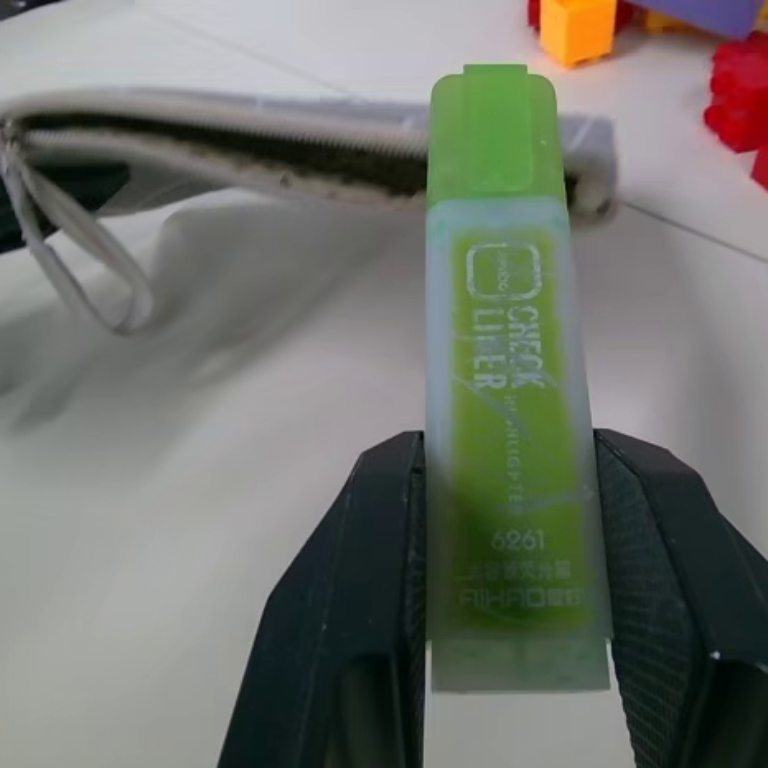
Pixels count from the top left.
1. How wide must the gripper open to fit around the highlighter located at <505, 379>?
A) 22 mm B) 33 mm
A
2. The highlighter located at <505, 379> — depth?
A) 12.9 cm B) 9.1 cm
B
